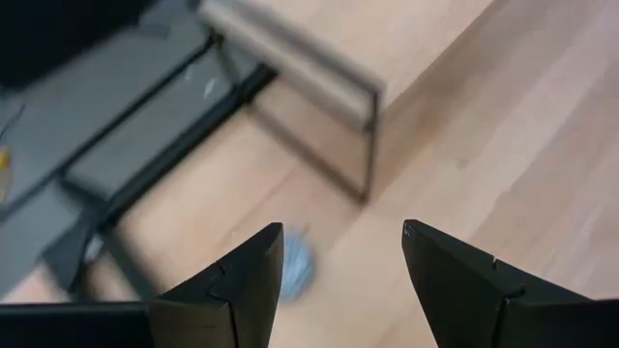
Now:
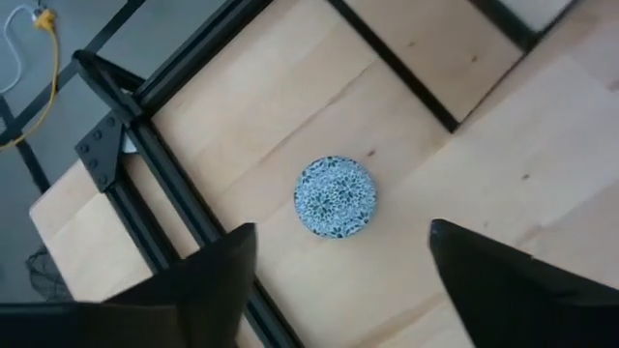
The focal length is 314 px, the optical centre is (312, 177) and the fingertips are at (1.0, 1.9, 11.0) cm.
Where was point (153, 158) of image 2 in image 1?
[116, 253]
